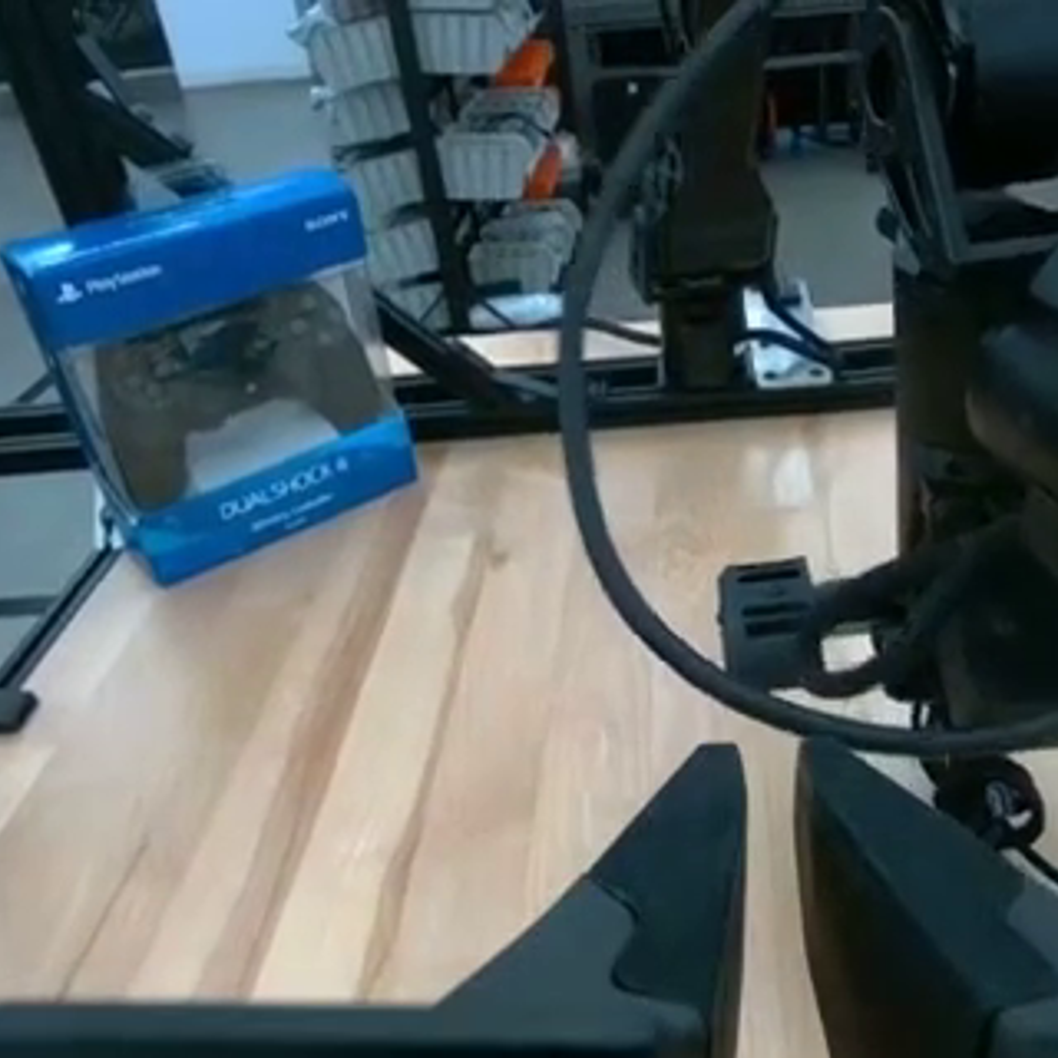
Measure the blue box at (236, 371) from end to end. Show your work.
Actual size ≈ 18.4 cm
Edge pixels: (169, 210), (301, 527)
Apparent size = √((301 - 169)² + (527 - 210)²) = 343 px
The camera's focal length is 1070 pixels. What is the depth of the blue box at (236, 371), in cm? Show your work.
Distance from the camera = focal length · actual size / apparent size = 1070 · 18.4 / 343 = 57.4 cm
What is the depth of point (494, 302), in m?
2.728
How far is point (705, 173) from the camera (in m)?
0.612
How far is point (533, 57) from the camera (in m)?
2.791
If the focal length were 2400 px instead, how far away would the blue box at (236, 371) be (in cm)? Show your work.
Distance from the camera = focal length · actual size / apparent size = 2400 · 18.4 / 343 = 128.7 cm
